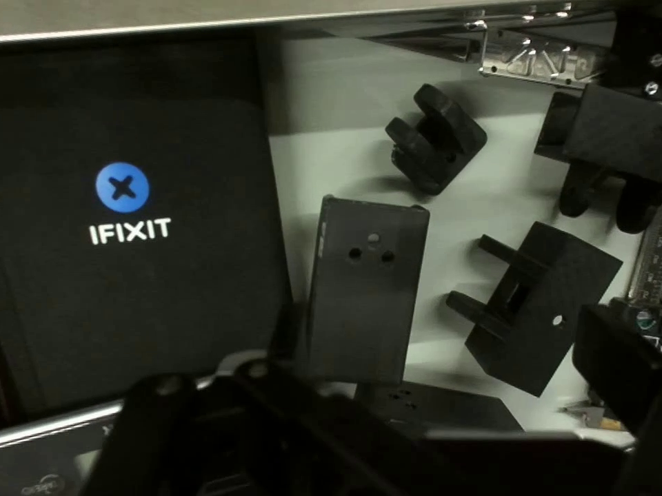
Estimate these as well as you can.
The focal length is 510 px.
Find the distance between the black IFIXIT case at (118, 296) and the camera.
0.232 m

Can you tell how far the two-pronged block at (545, 311) is from the camera?
0.232 m

As seen in the photo, which lies farther from the camera: pixel (16, 121) or pixel (552, 160)?
pixel (552, 160)

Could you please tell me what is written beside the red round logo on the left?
The round logo on the left is actually blue rather than red, and the text below it reads IFIXIT.

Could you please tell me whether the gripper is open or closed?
I can't tell for sure, because the dark parts at the bottom edge are too blurry to show whether the gripper is open or closed.

Please report the distance between the lens and the larger block at (654, 141).
0.217 m

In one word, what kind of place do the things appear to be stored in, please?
Drawer

